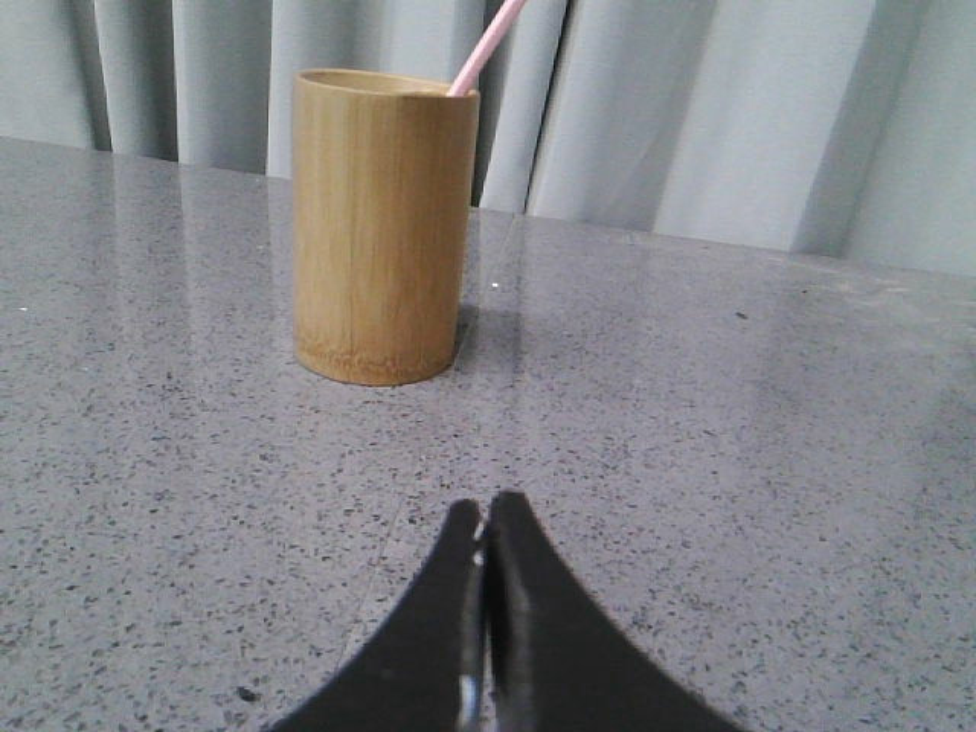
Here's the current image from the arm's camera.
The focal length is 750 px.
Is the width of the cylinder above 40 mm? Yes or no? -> yes
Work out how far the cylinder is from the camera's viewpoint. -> approx. 310 mm
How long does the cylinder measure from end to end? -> approx. 147 mm
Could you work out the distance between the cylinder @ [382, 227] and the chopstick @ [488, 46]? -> approx. 100 mm
